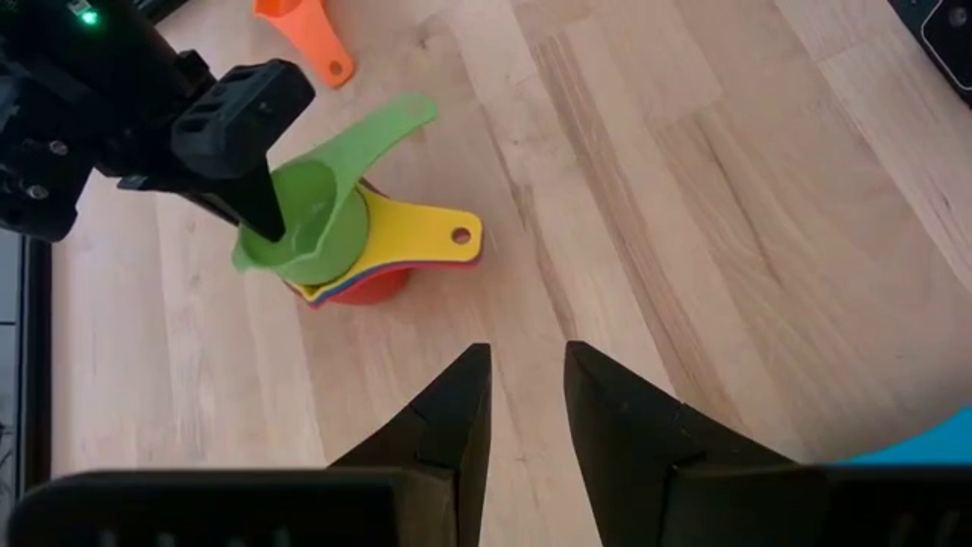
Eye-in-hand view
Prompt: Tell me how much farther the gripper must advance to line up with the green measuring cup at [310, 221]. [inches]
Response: 7.0

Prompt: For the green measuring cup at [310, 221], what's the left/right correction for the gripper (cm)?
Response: 11.3 to the left

